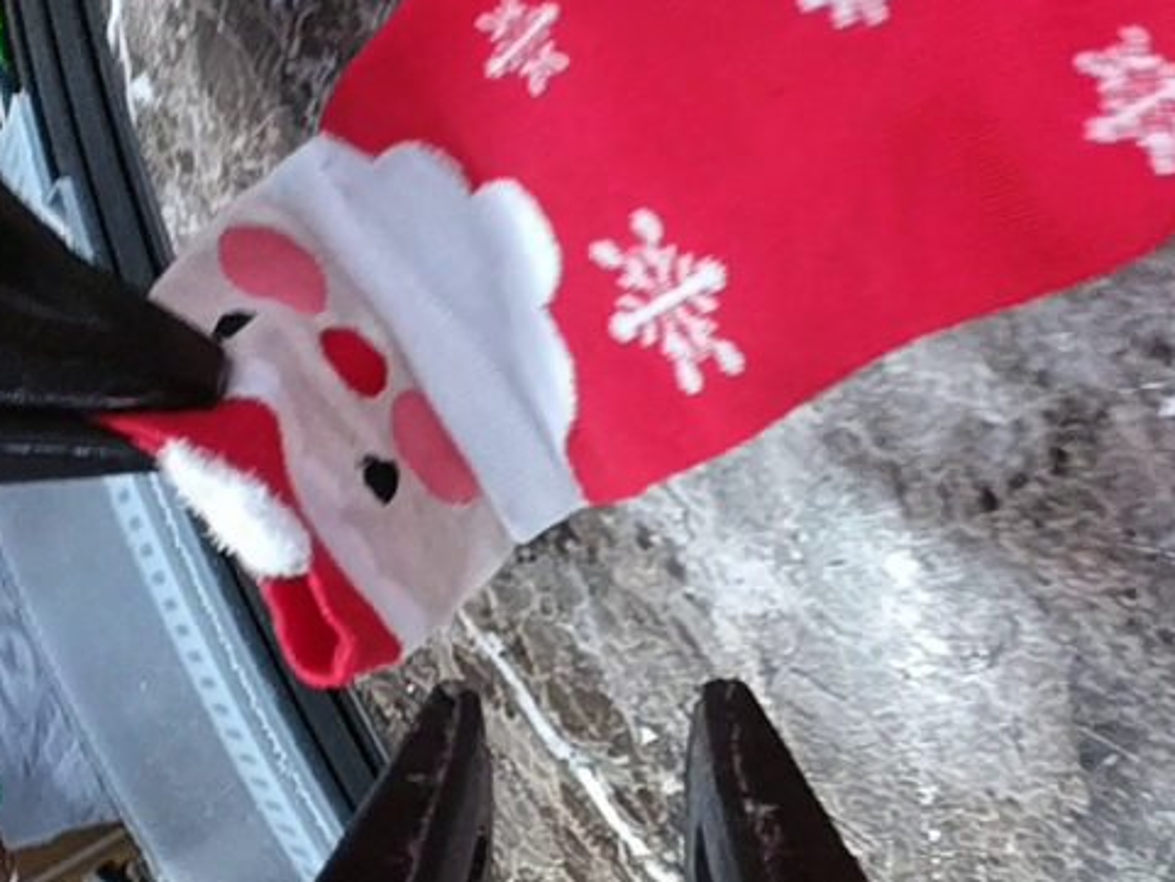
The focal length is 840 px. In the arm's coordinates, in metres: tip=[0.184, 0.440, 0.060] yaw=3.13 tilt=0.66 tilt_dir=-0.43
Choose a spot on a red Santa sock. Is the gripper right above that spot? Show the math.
Red Santa sock: at (731, 123)
Going straight down, the gripper lands at: (790, 546)
Error right in the picture ≈ -0.009 m
Error up in the picture ≈ 0.058 m
Picture right, in the arm's axes = (cos(yaw), sin(yaw)) = (cos(3.13), sin(3.13)) = (-1.000, 0.012)
Picture up, in the arm's axes = (-sin(yaw), cos(yaw)) = (-0.012, -1.000)
Move = error right × picture right + error up × picture up = -0.009 × (-1.000, 0.012) + 0.058 × (-0.012, -1.000) = (0.008, -0.058) m
New position = tip + move = (0.184, 0.440) + (0.008, -0.058) = (0.192, 0.382) m
Distance to move = √(0.008² + (-0.058)²) = 0.059 m
Lined up (within 0.02 m)? 0.059 ≥ 0.02, so no
